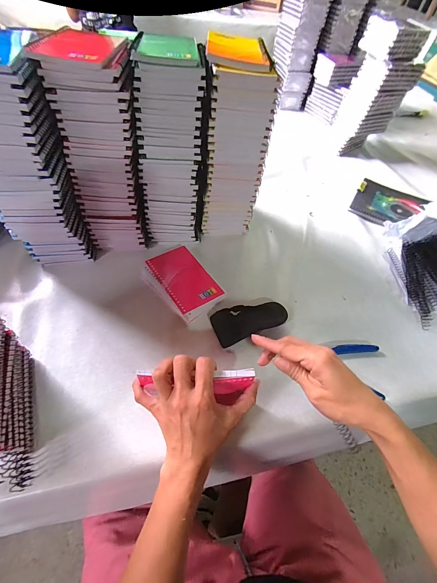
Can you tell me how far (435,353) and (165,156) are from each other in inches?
20.54

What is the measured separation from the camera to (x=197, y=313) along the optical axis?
0.436m

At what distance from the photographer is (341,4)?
2.540ft

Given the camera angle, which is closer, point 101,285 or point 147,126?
point 147,126

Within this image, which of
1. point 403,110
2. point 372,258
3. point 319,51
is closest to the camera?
point 372,258

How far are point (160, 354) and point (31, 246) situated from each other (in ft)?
0.916

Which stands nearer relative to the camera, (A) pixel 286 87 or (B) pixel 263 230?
(B) pixel 263 230

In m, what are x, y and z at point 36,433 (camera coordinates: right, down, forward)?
(-0.216, 0.167, 0.328)

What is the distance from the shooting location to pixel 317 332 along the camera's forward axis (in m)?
0.448

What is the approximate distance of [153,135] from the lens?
39.0 cm

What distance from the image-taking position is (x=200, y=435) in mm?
287

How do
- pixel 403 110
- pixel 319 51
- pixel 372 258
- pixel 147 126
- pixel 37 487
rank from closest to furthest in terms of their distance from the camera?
pixel 37 487 < pixel 147 126 < pixel 372 258 < pixel 319 51 < pixel 403 110

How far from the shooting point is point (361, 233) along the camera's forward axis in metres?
0.598

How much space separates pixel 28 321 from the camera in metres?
0.413

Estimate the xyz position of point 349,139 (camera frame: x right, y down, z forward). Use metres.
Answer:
(0.364, -0.423, 0.772)

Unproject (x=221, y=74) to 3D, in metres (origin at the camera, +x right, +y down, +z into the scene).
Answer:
(0.004, -0.272, 0.348)

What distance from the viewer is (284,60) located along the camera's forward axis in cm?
87.1

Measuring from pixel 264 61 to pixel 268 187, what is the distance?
1.143 ft

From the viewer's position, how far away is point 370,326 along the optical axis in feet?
1.503

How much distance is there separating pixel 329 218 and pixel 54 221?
1.794 ft

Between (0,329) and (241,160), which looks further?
(241,160)

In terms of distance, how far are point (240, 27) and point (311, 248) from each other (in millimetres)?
1975

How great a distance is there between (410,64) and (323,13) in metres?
0.316
